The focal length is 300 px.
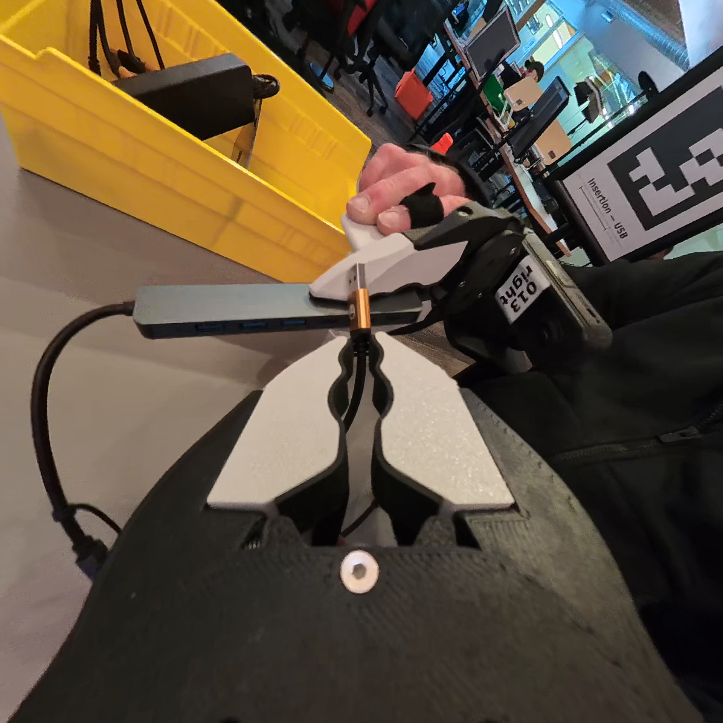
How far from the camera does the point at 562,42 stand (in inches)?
188.28

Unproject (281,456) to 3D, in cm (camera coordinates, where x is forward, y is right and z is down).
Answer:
(7.3, -1.9, 2.3)

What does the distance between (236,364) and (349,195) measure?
29.2 centimetres

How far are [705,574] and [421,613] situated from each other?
36.7 cm

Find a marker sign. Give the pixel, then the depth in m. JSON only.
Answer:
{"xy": [645, 176], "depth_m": 0.558}

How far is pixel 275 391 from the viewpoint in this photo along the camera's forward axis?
93 mm

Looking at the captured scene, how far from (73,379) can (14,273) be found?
78 mm

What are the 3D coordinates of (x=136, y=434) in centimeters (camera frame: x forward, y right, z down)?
(20.0, -14.8, 4.8)

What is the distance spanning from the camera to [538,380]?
39.5 cm

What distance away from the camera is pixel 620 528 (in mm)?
285

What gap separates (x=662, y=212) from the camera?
56.6 cm

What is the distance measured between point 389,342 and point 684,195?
2.515 ft

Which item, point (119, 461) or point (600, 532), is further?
point (600, 532)

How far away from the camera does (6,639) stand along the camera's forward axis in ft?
0.456

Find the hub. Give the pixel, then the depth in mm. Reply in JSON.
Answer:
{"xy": [234, 309], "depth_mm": 139}

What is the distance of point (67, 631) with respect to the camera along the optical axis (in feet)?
0.495

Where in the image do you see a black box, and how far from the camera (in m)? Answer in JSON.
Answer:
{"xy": [188, 98], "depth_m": 0.248}

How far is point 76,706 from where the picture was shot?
0.037 meters

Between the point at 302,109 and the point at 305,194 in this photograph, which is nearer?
the point at 302,109

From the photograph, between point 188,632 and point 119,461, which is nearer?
point 188,632

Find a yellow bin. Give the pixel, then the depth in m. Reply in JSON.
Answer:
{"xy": [188, 183], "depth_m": 0.227}

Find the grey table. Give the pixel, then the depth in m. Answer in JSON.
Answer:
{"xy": [137, 411], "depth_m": 0.205}
